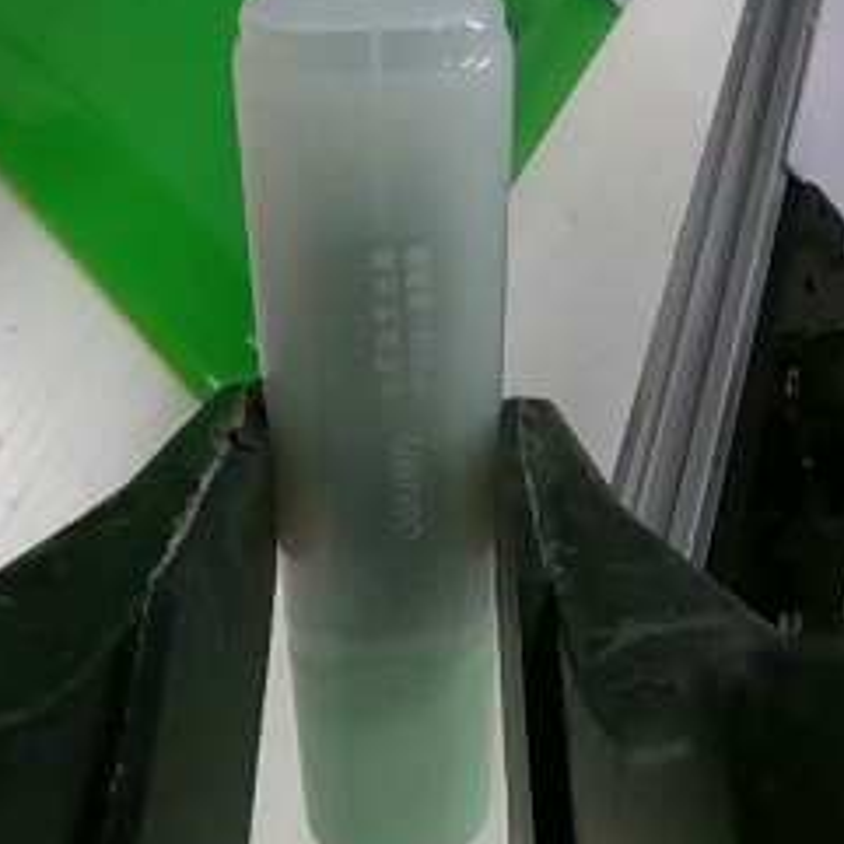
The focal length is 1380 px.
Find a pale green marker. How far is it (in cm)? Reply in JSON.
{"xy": [369, 68], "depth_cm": 11.3}
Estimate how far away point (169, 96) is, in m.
0.33
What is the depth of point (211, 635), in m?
0.10
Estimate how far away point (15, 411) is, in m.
0.29
